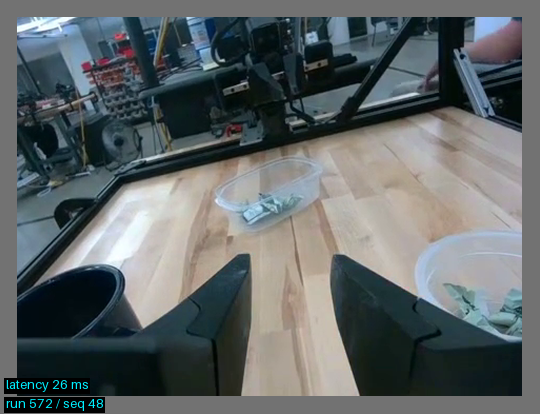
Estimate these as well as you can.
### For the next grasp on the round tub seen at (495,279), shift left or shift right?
Pretty sure it's right.

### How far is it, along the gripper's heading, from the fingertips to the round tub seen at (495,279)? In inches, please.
5.4 in or so.

